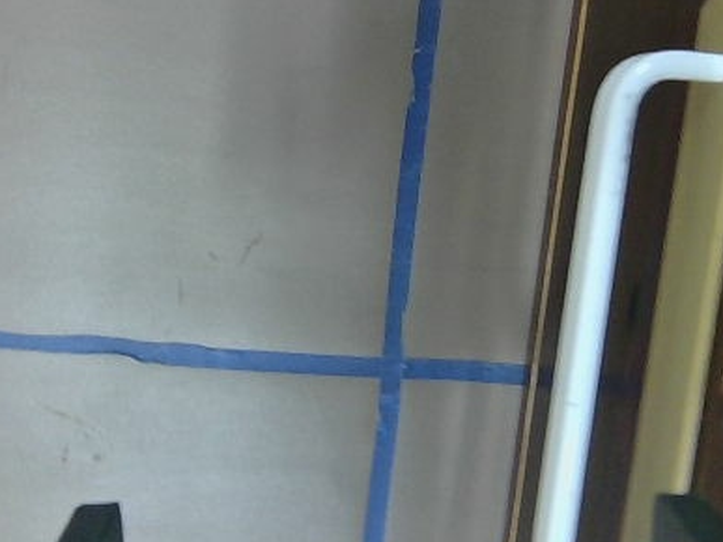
### Estimate how far from the lens point x=355, y=225 is. (Unit: cm) Leave out the unit.
39.5

### depth of point x=671, y=225
(Unit: cm) Leave out the unit.
26.1

### How far apart, point to point, are point x=460, y=268 and point x=355, y=225 (cm)? Leave out the unit.
5.3

### How far does the camera sit from point x=350, y=445 (cm)? Leave out the unit.
41.6

### Measure the straight-line distance from point x=283, y=144 to point x=593, y=215. (Unit: cm) Leave out the unit.
17.4

